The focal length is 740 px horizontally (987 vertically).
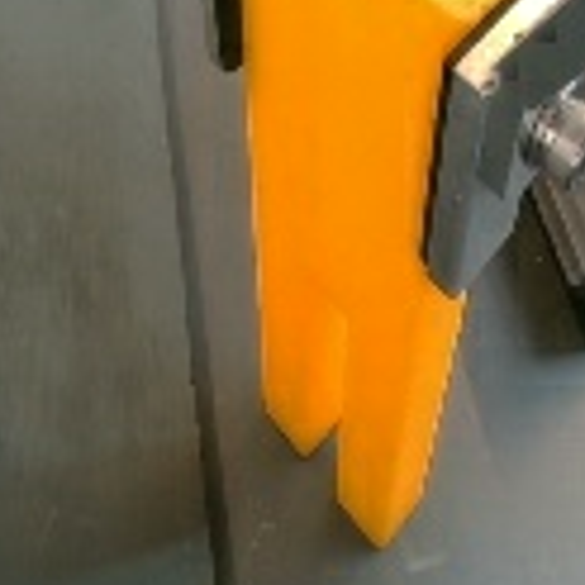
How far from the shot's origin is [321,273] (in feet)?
0.577

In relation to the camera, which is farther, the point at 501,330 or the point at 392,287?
the point at 501,330

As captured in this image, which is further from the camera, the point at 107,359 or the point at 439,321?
the point at 107,359

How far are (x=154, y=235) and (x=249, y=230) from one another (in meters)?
0.040

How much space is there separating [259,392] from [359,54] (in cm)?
13.8

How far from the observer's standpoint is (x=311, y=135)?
150 mm

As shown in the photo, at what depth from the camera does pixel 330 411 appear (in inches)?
9.11

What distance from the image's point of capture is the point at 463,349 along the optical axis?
257 mm

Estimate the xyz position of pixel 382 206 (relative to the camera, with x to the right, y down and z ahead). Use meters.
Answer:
(0.018, -0.012, 0.143)

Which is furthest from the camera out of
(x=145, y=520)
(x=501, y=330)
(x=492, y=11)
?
(x=501, y=330)

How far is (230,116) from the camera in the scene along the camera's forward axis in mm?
312

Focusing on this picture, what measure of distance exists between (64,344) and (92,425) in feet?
0.064

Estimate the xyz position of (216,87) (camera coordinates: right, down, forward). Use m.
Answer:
(-0.033, -0.066, 0.320)

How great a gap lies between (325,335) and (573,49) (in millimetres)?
112

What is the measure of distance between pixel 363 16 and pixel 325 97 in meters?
0.020

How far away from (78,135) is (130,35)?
6.5 centimetres

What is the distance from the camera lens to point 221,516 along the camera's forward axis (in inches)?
9.12

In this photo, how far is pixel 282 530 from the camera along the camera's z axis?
0.229m

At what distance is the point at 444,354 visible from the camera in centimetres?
17.2

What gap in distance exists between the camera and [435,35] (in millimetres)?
112

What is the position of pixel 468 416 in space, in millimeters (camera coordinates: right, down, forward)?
(59, 31, 245)

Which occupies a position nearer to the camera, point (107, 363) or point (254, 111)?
point (254, 111)

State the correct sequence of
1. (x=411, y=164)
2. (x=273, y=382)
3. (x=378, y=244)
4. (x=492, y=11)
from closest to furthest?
1. (x=492, y=11)
2. (x=411, y=164)
3. (x=378, y=244)
4. (x=273, y=382)
